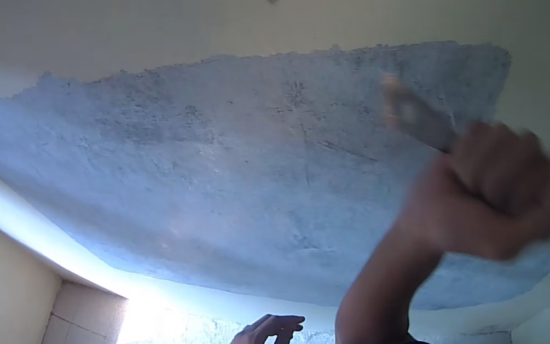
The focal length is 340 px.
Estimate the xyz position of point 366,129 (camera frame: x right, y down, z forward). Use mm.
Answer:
(104, -46, 372)

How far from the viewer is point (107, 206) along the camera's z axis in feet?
2.257

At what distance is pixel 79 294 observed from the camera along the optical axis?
1839 mm

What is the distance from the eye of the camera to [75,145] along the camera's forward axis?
0.502 m

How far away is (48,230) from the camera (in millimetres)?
1014

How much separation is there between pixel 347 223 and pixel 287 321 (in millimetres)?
193

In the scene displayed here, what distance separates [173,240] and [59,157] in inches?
13.39

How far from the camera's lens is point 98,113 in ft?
1.384

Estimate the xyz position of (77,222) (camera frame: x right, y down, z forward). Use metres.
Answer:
(-0.568, 0.156, 0.857)

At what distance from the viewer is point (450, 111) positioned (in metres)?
0.323

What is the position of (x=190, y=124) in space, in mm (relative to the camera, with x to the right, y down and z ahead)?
(-105, -60, 411)

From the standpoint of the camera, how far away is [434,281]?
2.504ft

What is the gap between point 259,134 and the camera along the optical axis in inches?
15.99

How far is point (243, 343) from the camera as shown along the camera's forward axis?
16.52 inches
